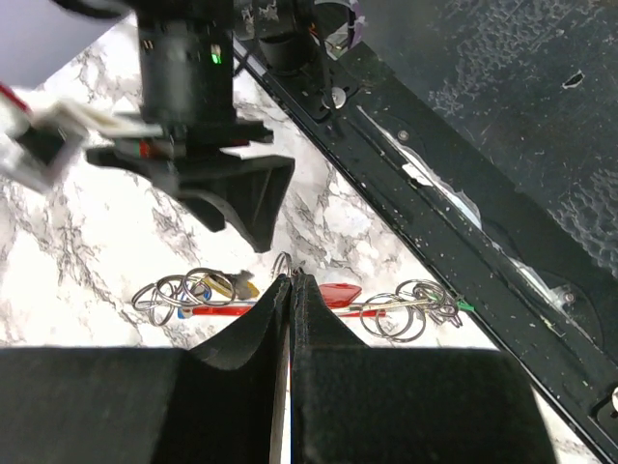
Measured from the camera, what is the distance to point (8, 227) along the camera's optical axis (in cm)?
51.3

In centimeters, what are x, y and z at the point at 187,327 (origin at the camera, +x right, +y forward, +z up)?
(-14.3, 43.4, -10.3)

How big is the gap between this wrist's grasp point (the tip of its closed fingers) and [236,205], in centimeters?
11.7

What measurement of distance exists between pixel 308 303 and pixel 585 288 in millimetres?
376

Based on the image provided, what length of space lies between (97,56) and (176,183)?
500 millimetres

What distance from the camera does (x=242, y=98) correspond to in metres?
0.49

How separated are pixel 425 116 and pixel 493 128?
0.08m

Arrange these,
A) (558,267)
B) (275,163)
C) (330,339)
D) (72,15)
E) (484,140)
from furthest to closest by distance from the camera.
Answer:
(72,15)
(484,140)
(558,267)
(275,163)
(330,339)

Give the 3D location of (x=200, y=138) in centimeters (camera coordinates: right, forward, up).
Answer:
(-6.4, 21.5, 5.6)

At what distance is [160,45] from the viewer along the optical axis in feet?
0.69

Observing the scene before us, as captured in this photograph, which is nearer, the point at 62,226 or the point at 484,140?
the point at 484,140

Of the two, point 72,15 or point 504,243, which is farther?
point 72,15

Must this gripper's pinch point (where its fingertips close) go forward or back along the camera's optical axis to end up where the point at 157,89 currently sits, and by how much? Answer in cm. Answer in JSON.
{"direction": "forward", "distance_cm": 7.0}

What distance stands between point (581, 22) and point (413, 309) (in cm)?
38.6

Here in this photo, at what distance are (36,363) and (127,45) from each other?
2.117ft

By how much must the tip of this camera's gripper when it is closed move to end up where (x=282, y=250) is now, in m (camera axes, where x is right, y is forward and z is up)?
(-0.027, 0.286, 0.003)

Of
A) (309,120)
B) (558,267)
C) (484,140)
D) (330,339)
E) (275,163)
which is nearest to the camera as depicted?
(330,339)

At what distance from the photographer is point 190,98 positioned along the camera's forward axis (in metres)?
0.22

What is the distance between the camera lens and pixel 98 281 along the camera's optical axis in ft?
1.54

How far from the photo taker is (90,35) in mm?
579

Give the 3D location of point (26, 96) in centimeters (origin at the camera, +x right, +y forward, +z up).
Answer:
(-13.4, 17.5, 6.6)

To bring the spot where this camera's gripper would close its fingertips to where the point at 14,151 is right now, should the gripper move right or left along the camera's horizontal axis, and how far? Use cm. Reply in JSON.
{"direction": "left", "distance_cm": 12.6}

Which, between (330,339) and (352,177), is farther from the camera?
(352,177)

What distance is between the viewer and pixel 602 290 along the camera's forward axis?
14.39 inches

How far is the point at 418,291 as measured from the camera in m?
0.40

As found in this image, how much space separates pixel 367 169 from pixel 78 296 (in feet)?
1.27

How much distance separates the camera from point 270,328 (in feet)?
0.30
